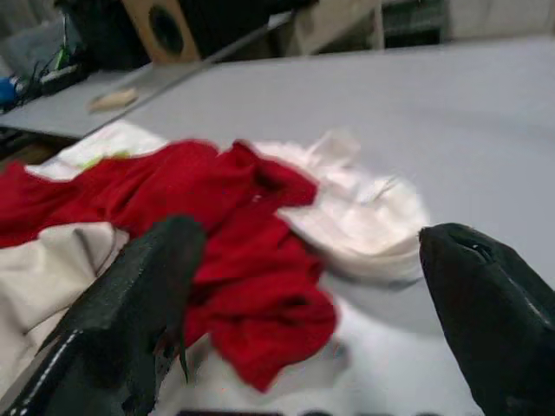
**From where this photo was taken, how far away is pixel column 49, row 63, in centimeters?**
Around 114.4 cm

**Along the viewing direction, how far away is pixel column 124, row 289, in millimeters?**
Around 63 mm

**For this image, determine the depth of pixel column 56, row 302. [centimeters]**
Around 21.7 cm

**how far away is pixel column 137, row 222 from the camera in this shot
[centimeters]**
Around 24.8 cm

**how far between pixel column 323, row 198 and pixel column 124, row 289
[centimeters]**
Around 20.4 cm

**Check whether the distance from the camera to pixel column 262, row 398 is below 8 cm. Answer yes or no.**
No

